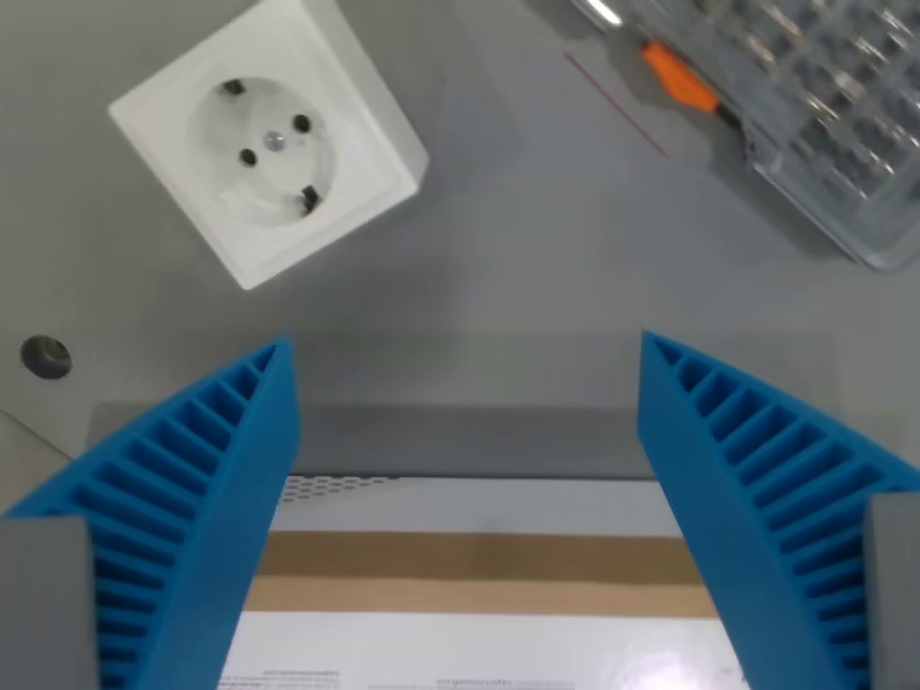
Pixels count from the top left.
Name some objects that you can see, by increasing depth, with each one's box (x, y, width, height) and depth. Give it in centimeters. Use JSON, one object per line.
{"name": "white power socket", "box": [109, 0, 319, 289], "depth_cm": 25.0}
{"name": "clear plastic organizer box", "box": [625, 0, 295, 270], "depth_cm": 25.8}

